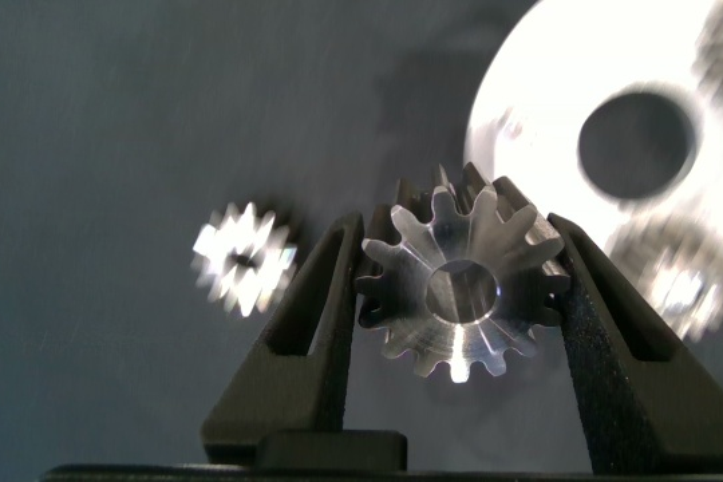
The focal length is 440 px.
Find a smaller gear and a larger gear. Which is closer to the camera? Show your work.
Smaller gear: pixel (245, 252), depth ~ 17.9 cm
Larger gear: pixel (465, 285), depth ~ 10.8 cm
Compare the depths: 10.8 < 17.9
Closer to the camera: larger gear
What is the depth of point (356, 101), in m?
0.181
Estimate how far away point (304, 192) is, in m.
0.195
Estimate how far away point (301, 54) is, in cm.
17.6
